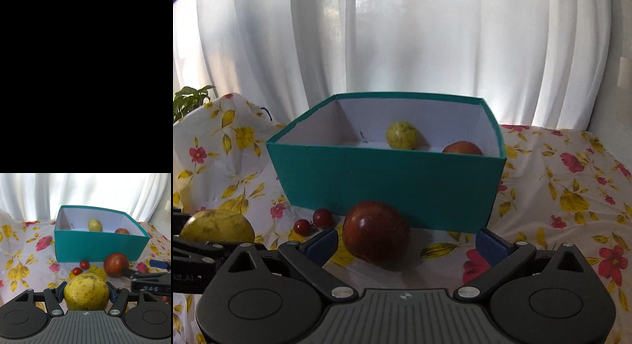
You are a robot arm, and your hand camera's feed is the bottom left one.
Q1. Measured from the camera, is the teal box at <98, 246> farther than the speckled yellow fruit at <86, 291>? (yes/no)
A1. Yes.

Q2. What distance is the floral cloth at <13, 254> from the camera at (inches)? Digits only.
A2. 10.6

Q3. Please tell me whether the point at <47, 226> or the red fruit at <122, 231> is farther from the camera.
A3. point at <47, 226>

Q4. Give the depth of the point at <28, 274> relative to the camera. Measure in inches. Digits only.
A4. 9.5

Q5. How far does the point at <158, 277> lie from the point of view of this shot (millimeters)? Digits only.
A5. 115

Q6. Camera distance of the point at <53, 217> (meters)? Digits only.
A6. 0.468

